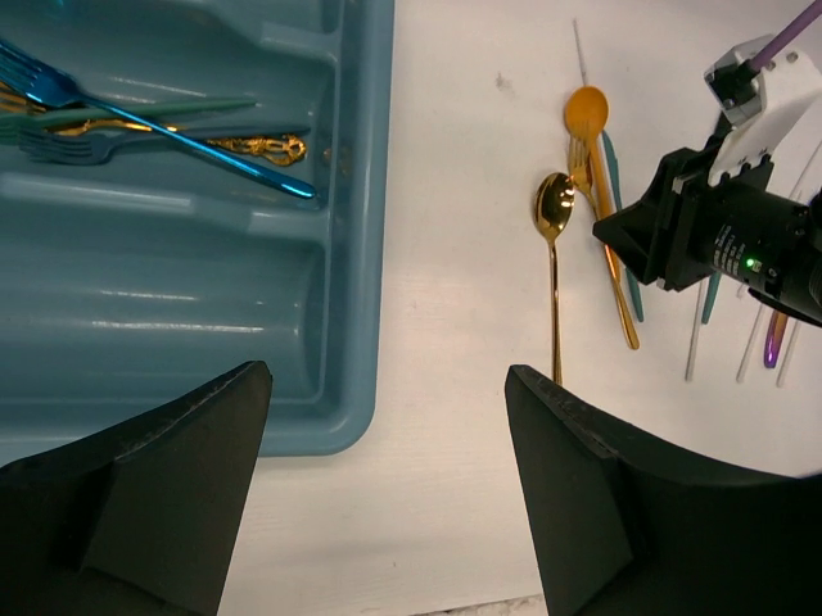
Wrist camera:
**Question:** From the camera's view, is the claim 'the teal fork at 96,149 is not left of the gold utensil at 263,148' mistaken?
**Answer:** yes

**Question:** Suppose the teal fork at 96,149 gets towed away from the gold utensil at 263,148. Which side of the teal fork at 96,149 is at the back, right or left?
**Answer:** right

